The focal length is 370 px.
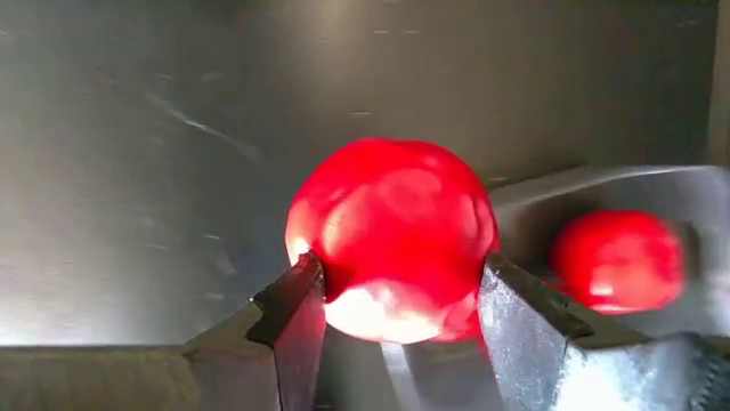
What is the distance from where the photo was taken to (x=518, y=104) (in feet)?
0.835

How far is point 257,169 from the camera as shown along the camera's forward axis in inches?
9.95

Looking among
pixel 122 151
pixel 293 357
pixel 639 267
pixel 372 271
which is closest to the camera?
pixel 293 357

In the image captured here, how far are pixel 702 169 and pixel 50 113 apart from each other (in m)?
0.459

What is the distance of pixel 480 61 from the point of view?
246 millimetres

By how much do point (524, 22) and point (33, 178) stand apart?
34.3cm

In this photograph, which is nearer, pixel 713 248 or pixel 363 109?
pixel 363 109

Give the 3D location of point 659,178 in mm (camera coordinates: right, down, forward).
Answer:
(219, -22, 274)

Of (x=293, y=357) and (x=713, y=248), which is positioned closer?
(x=293, y=357)

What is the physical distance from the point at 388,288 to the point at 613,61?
0.256 metres

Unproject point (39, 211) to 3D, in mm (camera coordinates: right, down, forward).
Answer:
(-224, 2, 250)

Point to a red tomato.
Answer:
(391,241)

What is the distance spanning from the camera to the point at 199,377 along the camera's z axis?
0.126 feet

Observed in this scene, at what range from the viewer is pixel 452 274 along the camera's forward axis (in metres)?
0.099

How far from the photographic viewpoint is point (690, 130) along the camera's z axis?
0.267 metres

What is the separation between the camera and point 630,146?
10.50 inches

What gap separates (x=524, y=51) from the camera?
247mm

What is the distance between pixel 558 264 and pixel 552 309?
0.673 feet
